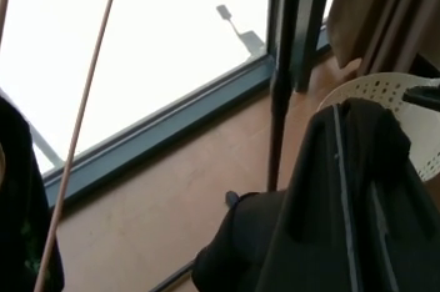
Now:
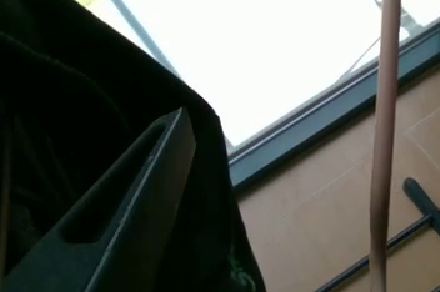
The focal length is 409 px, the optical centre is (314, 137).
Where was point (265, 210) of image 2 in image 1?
[90, 226]
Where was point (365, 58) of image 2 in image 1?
[196, 83]
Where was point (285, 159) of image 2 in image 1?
[112, 177]
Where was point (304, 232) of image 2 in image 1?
[129, 246]
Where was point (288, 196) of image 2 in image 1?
[114, 213]
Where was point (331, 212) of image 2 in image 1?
[158, 226]
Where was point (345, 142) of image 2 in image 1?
[174, 160]
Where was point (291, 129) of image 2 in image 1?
[120, 148]
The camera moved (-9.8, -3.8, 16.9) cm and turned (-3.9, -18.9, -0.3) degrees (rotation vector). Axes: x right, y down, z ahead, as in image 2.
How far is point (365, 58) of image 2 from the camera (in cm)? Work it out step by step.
In image 1: (196, 83)
Lens distortion: small
Corrected for the turn = (196, 83) rotated by (3.9, 18.9, 0.3) degrees = (334, 57)
Disparity in x = 334 − 365 = -31 px
Pixels from centre = 334 − 314 = 20 px
Depth = (focal length × move right − pixels from centre × move ahead) ÷ disparity = (409 × (-9.8) − 20 × 16.9) ÷ (-31) = (-4008.2 − 338) ÷ (-31) = -4346.2 ÷ (-31) = 140.2 cm
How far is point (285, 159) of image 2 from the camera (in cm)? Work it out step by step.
In image 1: (112, 177)
Lens distortion: small
Corrected for the turn = (112, 177) rotated by (3.9, 18.9, 0.3) degrees = (261, 146)
Disparity in x = 261 − 285 = -24 px
Pixels from centre = 261 − 314 = -53 px
Depth = (focal length × move right − pixels from centre × move ahead) ÷ disparity = (409 × (-9.8) − (-53) × 16.9) ÷ (-24) = (-4008.2 − (-895.7)) ÷ (-24) = -3112.5 ÷ (-24) = 129.7 cm
